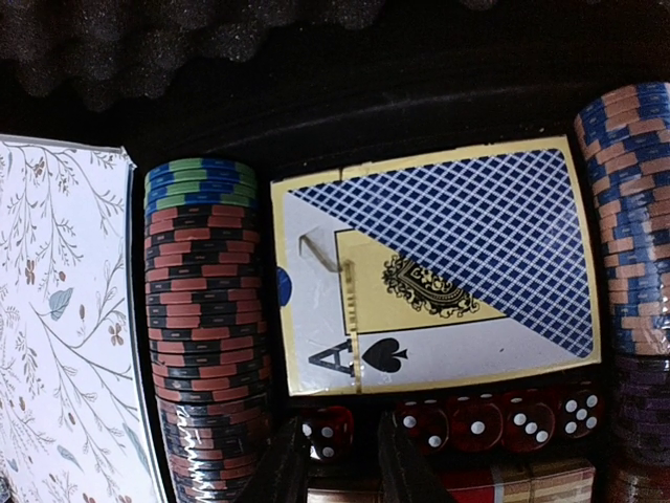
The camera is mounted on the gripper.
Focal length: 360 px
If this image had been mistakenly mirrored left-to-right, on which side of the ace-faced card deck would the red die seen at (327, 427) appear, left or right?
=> right
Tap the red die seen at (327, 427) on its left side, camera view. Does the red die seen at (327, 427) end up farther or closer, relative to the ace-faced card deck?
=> closer
